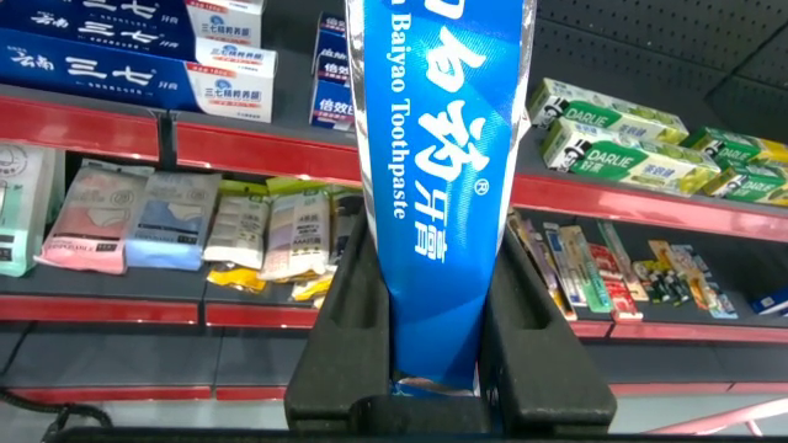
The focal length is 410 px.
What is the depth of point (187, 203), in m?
0.753
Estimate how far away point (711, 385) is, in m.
1.321
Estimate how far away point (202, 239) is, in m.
0.720
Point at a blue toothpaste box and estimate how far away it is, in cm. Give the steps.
Pixel: (333, 116)
Edge pixels: (332, 55), (332, 128)
Apparent span = 128 − 55 = 73 px
Physical span ≈ 6.9 cm
Depth = focal length × physical span / apparent span = 410 × 6.9 / 73 = 38.8 cm
